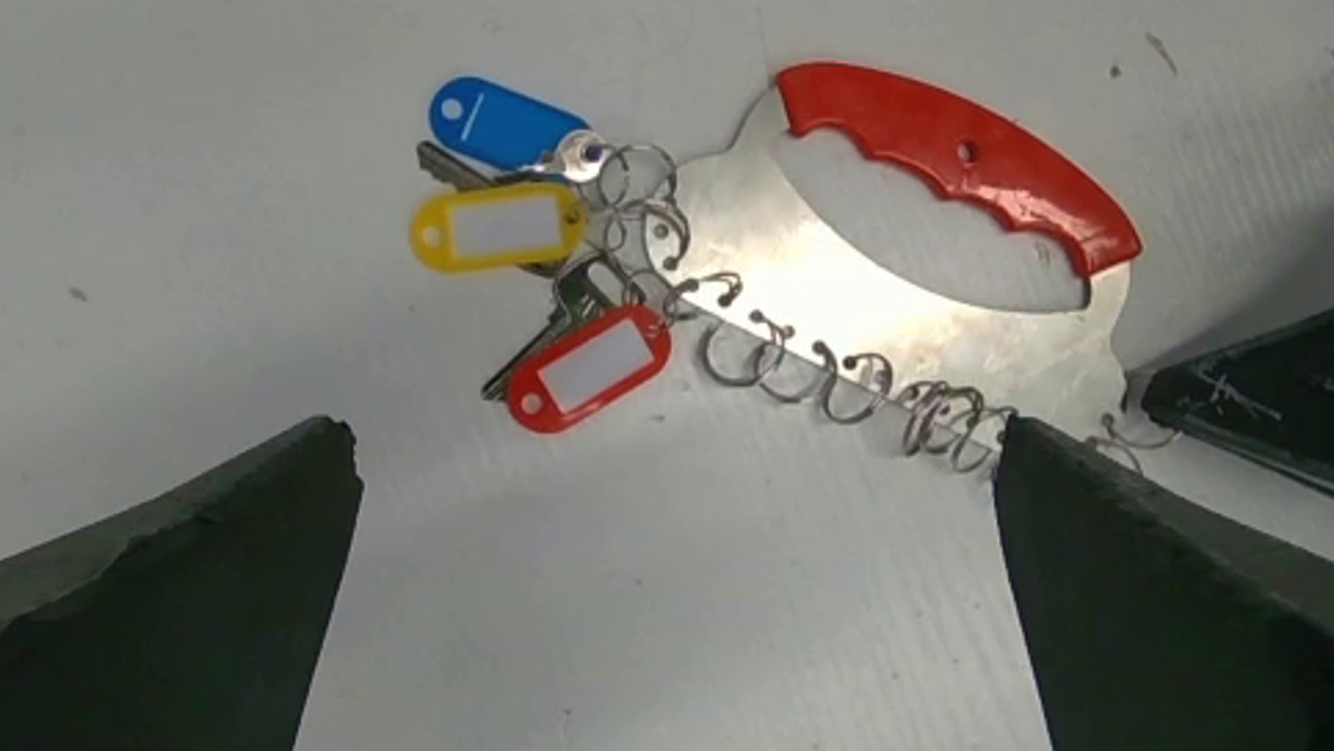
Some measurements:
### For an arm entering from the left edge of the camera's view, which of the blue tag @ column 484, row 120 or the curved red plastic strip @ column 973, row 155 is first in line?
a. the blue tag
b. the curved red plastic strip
a

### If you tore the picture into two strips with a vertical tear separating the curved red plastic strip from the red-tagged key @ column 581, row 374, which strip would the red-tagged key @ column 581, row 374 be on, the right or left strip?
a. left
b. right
a

